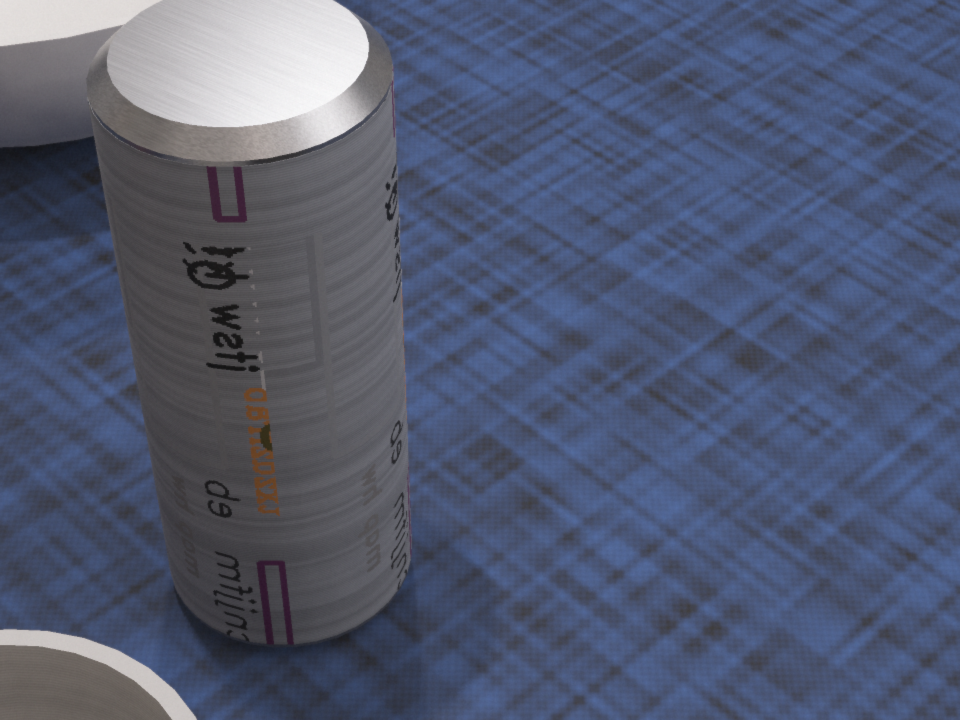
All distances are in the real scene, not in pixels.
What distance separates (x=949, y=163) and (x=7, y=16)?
0.29 meters

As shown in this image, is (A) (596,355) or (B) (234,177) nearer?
(B) (234,177)

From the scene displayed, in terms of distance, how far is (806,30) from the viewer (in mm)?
567

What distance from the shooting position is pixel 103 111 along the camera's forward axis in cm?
30.8

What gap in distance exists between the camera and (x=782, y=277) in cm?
47.9

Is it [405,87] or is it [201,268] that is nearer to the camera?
[201,268]

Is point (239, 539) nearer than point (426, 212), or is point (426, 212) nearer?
point (239, 539)

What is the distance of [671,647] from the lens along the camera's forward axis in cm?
38.9

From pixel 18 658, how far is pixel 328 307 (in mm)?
83

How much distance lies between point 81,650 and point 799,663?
16.8 centimetres

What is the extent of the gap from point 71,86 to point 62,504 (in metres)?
0.11

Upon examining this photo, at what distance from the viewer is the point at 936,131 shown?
1.730ft

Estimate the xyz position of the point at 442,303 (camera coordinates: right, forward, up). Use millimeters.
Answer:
(-10, 472, 15)

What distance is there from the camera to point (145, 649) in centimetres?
38.9

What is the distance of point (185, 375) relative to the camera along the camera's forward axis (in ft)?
1.10

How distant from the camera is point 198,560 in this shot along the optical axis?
373 mm

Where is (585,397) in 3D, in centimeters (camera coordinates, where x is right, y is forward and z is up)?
(2.6, 44.6, -0.9)
